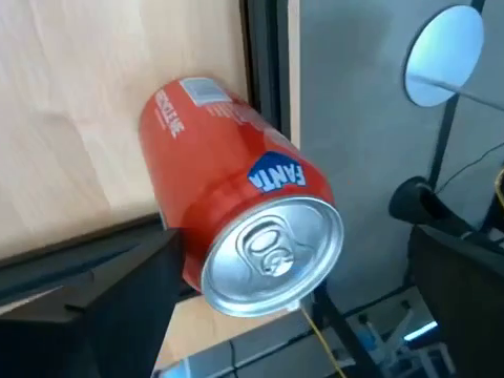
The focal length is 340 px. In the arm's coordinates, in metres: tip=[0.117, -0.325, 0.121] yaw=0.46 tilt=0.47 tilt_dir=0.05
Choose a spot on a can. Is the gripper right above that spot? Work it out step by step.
Can: pixel (244, 193)
Where the gripper would land: (278, 227)
Offset right in the picture ≈ -0.010 m
Offset up in the picture ≈ 0.013 m
Picture right, in the arm's axes = (cos(yaw), sin(yaw)) = (cos(0.46), sin(0.46)) = (0.896, 0.444)
Picture up, in the arm's axes = (-sin(yaw), cos(yaw)) = (-0.444, 0.896)
Move = offset right × picture right + offset up × picture up = -0.010 × (0.896, 0.444) + 0.013 × (-0.444, 0.896) = (-0.015, 0.007) m
Goal = tip + move = (0.117, -0.325) + (-0.015, 0.007) = (0.102, -0.318) m
Distance to move = √((-0.015)² + 0.007²) = 0.017 m
Lined up (within 0.02 m)? 0.017 < 0.02, so yes
